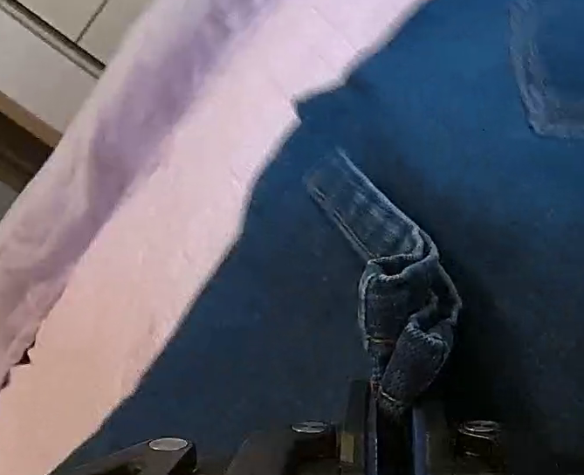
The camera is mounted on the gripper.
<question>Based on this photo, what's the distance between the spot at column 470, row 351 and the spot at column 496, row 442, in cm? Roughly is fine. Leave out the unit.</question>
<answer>5</answer>
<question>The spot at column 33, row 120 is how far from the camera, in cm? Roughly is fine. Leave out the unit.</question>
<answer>222</answer>
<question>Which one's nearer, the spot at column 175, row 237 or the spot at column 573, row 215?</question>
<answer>spot at column 573, row 215</answer>
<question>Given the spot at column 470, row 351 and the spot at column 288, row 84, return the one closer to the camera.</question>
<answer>spot at column 470, row 351</answer>
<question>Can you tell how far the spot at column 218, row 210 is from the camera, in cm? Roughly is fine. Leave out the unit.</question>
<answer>46</answer>
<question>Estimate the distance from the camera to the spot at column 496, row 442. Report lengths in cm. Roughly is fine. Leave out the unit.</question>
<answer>9</answer>
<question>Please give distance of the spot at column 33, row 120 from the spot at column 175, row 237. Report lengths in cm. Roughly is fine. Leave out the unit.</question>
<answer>196</answer>
